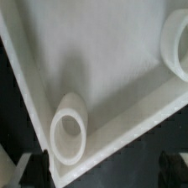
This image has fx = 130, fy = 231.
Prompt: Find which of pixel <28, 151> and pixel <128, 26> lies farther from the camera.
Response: pixel <28, 151>

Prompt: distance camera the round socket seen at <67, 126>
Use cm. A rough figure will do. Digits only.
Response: 15

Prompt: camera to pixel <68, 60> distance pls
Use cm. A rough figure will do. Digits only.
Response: 13

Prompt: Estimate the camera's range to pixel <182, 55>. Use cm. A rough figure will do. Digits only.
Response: 13

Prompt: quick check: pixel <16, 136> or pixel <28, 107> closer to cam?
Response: pixel <28, 107>

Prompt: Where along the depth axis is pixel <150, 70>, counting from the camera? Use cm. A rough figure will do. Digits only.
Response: 14

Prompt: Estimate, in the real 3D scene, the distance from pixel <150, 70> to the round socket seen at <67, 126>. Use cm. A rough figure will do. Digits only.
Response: 9

